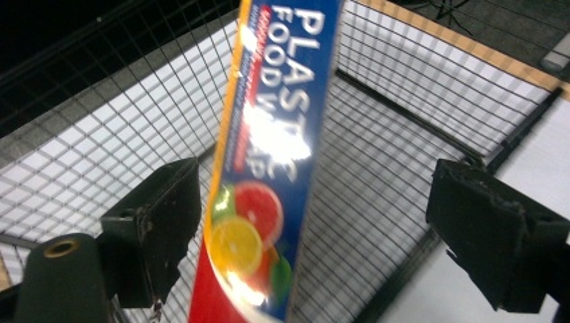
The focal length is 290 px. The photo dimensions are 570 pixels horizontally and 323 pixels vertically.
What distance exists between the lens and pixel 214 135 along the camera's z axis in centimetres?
30.6

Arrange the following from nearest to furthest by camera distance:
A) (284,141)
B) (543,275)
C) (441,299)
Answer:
(543,275) → (284,141) → (441,299)

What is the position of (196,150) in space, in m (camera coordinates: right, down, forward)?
(-0.090, -0.011, 0.301)

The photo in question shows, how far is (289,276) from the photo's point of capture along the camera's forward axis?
141 millimetres

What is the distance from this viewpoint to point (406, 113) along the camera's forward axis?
294 mm

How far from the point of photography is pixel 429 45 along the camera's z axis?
327 mm

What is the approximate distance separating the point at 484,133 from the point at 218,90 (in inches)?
10.97

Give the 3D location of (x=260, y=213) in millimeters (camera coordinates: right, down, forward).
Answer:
(-12, 25, 143)

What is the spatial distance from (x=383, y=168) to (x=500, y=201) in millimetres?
208

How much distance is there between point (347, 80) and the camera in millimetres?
325

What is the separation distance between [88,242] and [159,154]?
26.2 centimetres

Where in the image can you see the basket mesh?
(402,100)

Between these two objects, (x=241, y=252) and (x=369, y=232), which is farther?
(x=369, y=232)

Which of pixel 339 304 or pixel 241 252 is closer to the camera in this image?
pixel 241 252

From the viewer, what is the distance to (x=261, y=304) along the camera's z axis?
5.63 inches

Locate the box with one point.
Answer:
[276, 133]

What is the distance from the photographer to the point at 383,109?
30.2cm

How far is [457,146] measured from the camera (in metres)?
0.271

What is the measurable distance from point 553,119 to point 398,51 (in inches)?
6.37
